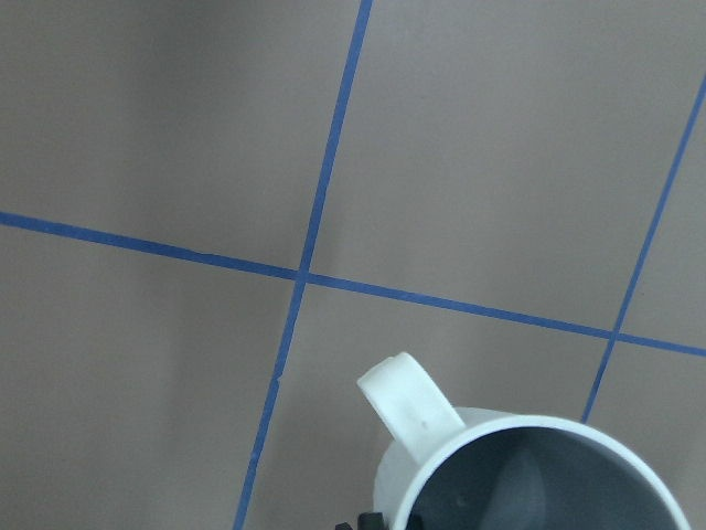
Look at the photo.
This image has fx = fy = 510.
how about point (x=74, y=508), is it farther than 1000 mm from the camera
nope
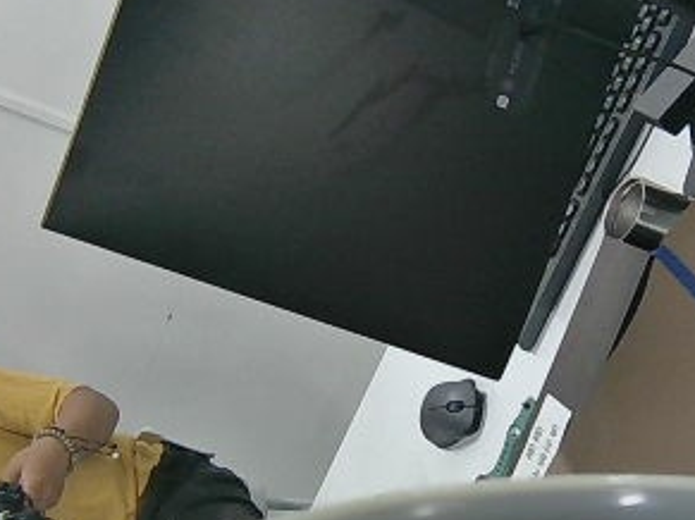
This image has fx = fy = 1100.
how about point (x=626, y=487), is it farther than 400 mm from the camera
nope
